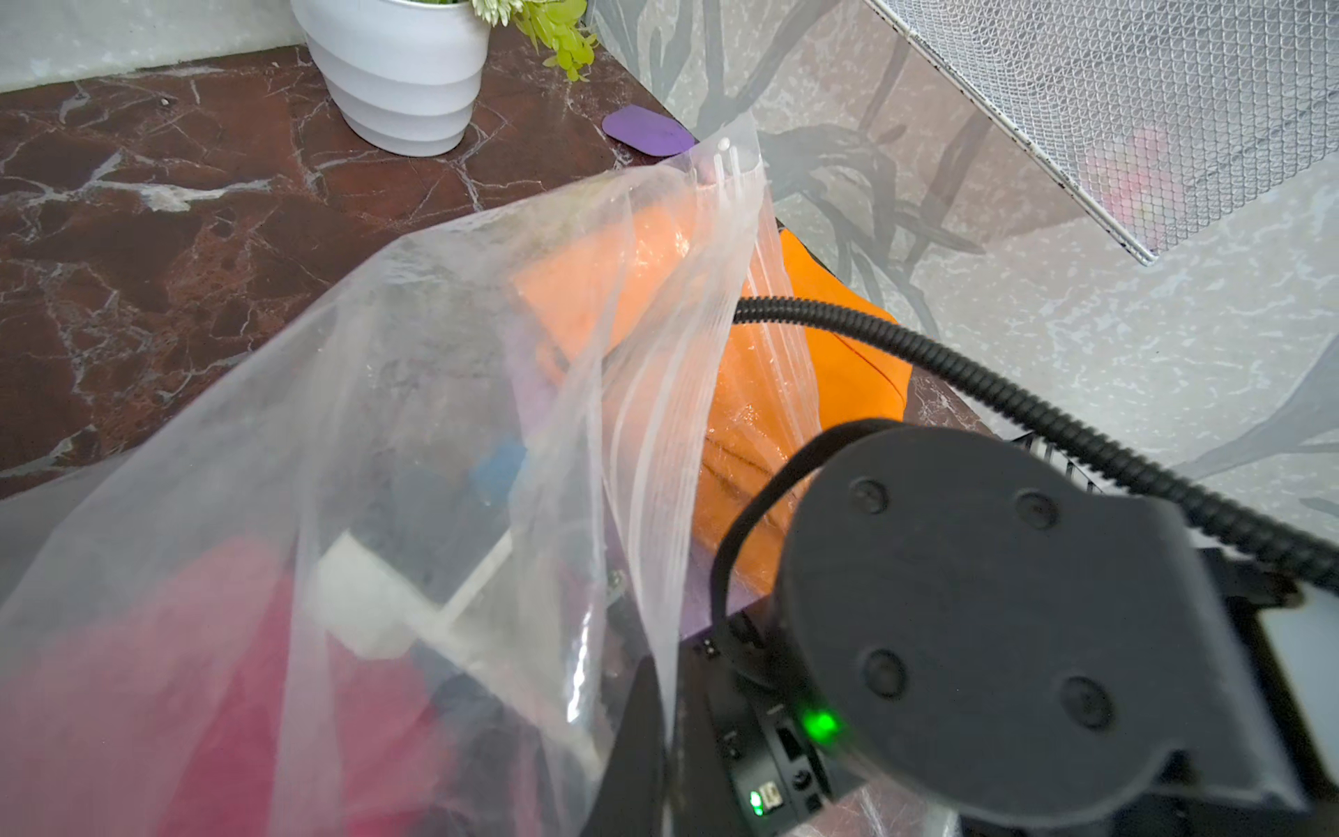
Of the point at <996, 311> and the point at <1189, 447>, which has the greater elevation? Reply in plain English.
The one that's higher is the point at <1189, 447>.
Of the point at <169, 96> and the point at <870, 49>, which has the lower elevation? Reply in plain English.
The one that's lower is the point at <169, 96>.
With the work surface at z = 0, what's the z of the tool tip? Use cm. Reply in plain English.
To bring its tips level with the work surface, the hand must descend 19 centimetres.
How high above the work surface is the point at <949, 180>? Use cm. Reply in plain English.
Measured up from the work surface, the point at <949, 180> is at 11 centimetres.
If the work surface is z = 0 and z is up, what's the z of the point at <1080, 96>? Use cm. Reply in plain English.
Measured up from the work surface, the point at <1080, 96> is at 22 centimetres.
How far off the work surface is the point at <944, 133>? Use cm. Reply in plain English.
Relative to the work surface, the height of the point at <944, 133> is 14 centimetres.
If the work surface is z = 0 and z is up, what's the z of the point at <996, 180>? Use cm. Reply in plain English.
The point at <996, 180> is 14 centimetres above the work surface.
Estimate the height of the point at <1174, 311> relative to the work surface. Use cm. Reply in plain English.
Measured up from the work surface, the point at <1174, 311> is at 16 centimetres.
